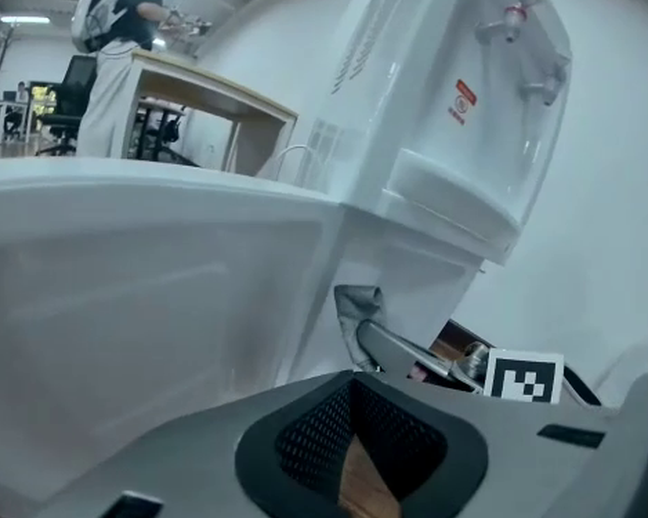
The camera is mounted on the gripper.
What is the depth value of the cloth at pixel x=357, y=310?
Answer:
~237 mm
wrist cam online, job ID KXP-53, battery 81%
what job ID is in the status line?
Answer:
The job ID is KXP-53.
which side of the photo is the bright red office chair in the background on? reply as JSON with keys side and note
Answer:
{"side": "left", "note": "the office chair in the background is black, not red"}
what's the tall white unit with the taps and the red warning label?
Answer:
It looks like a water dispenser.
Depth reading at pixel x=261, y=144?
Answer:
~1488 mm
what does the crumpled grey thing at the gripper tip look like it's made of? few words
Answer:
Soft grey fabric
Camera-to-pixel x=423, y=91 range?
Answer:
~135 mm
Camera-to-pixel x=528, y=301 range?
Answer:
~533 mm
